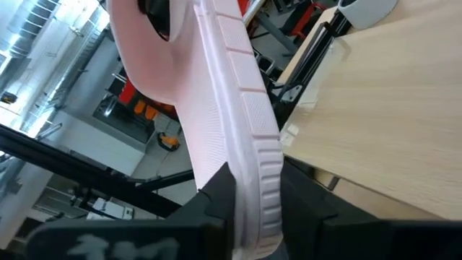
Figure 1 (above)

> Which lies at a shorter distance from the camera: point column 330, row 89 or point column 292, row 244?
Point column 292, row 244
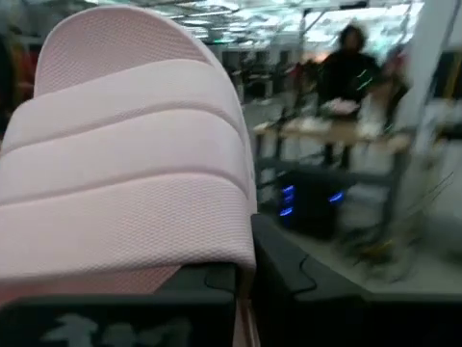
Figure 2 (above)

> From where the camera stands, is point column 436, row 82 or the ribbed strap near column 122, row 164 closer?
The ribbed strap near column 122, row 164
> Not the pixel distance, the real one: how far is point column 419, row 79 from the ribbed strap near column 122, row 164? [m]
3.899 meters
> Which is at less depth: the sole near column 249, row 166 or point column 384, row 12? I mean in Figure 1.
The sole near column 249, row 166
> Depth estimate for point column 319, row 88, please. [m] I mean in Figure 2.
3.032 meters
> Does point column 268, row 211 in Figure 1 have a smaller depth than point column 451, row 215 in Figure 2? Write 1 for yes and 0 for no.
1
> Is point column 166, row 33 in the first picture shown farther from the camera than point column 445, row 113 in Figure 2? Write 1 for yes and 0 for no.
0
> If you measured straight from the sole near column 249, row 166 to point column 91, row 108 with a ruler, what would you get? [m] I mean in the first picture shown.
5.211 meters
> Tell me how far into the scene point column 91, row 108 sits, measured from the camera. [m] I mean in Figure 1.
4.488 meters
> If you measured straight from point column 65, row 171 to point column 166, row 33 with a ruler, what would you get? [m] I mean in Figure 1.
0.411 meters
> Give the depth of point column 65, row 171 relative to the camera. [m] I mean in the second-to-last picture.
0.469 meters
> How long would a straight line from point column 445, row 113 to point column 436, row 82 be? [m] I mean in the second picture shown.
0.242 meters
